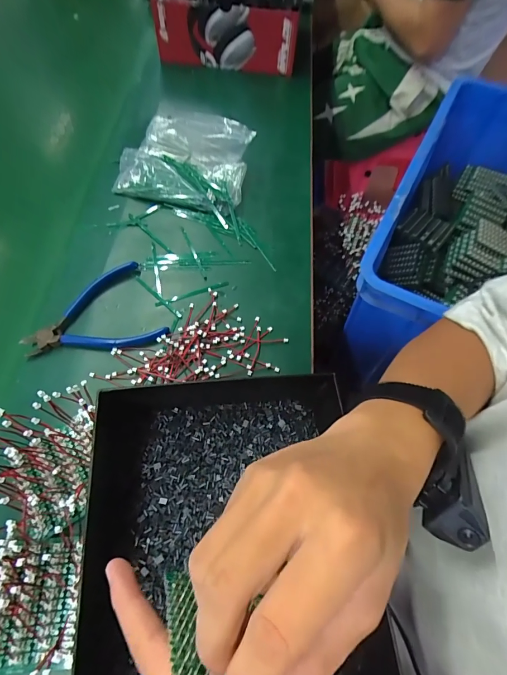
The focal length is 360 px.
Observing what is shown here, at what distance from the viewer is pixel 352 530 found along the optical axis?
0.404 ft

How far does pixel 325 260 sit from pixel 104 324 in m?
0.489

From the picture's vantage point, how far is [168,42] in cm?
63.2

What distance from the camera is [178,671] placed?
0.482 ft

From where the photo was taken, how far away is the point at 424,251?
74.7cm

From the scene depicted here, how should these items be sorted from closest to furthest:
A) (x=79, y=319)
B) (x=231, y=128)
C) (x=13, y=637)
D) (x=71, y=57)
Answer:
(x=13, y=637) < (x=79, y=319) < (x=231, y=128) < (x=71, y=57)

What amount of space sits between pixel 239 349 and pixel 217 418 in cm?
9.5

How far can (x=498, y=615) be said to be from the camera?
199 millimetres

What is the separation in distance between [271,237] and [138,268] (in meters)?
0.170

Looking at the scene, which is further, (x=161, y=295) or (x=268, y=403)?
(x=161, y=295)

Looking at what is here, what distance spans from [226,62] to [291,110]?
0.149m

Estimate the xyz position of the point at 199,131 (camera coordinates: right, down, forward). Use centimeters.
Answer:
(-7.5, -28.9, 50.0)

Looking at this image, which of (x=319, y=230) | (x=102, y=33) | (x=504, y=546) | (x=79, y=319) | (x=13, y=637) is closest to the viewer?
(x=504, y=546)

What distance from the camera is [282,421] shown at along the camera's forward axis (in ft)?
1.041

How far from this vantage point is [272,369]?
0.373m

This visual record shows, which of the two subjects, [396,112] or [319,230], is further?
[396,112]

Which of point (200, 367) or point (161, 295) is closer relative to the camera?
point (200, 367)

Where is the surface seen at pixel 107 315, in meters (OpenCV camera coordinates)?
(-0.163, -0.025, 0.400)

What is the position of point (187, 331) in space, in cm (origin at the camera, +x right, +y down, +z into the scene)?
(-7.2, -0.6, 38.6)

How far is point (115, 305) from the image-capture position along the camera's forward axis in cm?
40.7

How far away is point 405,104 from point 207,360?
94.7 centimetres

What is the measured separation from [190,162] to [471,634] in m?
0.575

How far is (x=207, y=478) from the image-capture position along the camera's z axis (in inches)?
11.18
